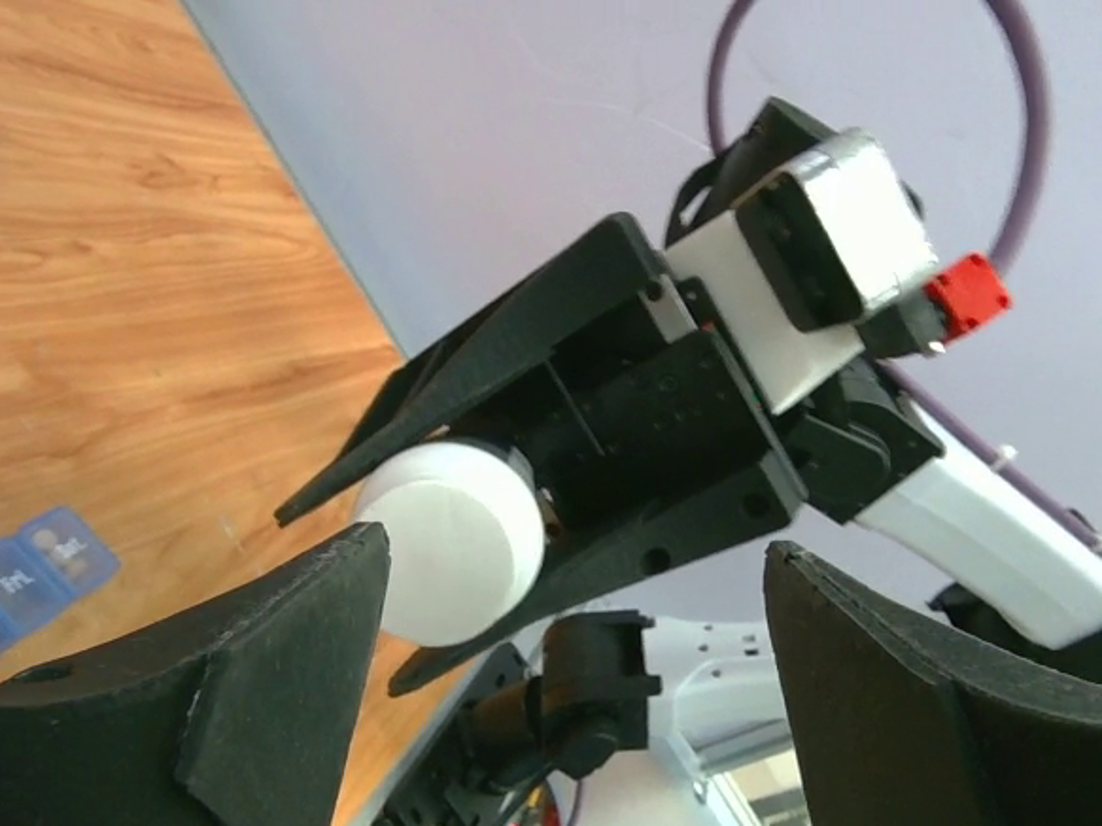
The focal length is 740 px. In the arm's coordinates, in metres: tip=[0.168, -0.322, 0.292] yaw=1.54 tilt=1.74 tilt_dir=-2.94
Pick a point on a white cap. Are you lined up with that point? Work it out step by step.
White cap: at (458, 511)
Where the gripper would land if it went straight down: (410, 642)
Gap right in the image ≈ -0.013 m (measured parallel to the ground, though from here the point appears right of the landing spot)
Gap up in the image ≈ 0.017 m
Image right, in the arm's axes = (cos(yaw), sin(yaw)) = (cos(1.54), sin(1.54)) = (0.031, 1.000)
Image up, in the arm's axes = (-sin(yaw), cos(yaw)) = (-1.000, 0.031)
Move = gap right × image right + gap up × image up = -0.013 × (0.031, 1.000) + 0.017 × (-1.000, 0.031) = (-0.017, -0.012) m
Goal = tip + move = (0.168, -0.322) + (-0.017, -0.012) = (0.151, -0.334) m
Distance to move = √((-0.017)² + (-0.012)²) = 0.021 m
Lined up (within 0.02 m)? 0.021 ≥ 0.02, so no
